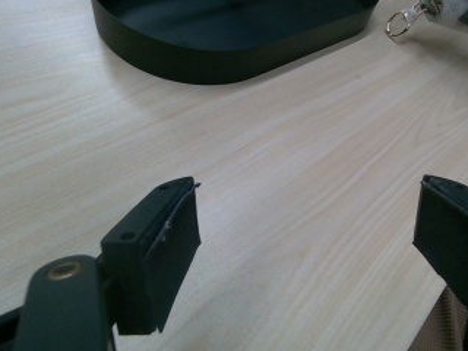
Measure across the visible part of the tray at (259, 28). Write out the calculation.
Actual size ≈ 20.2 cm
Edges: (104, 42), (338, 42)
Size in pixels = 338 - 104 = 234 px
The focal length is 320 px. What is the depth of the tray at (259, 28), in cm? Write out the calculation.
Distance from the camera = focal length × actual size / size in pixels = 320 × 20.2 / 234 = 27.6 cm
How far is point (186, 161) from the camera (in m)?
0.189
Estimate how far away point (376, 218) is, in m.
0.201
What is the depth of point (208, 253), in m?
0.161
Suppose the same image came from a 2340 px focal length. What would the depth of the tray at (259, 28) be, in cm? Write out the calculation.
Distance from the camera = focal length × actual size / size in pixels = 2340 × 20.2 / 234 = 202.0 cm
